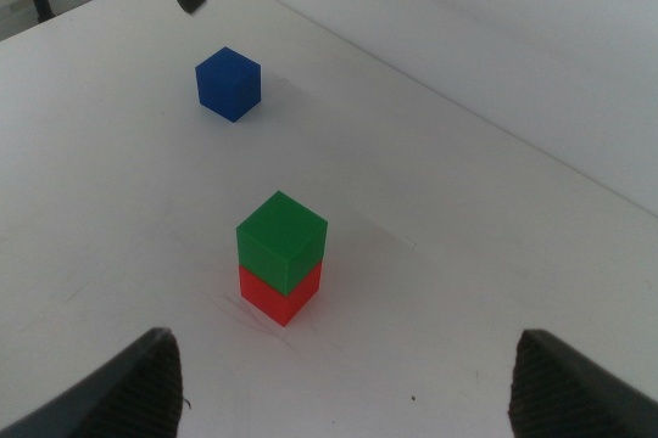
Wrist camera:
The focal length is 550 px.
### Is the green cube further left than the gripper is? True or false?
True.

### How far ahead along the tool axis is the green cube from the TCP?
About 27.4 cm.

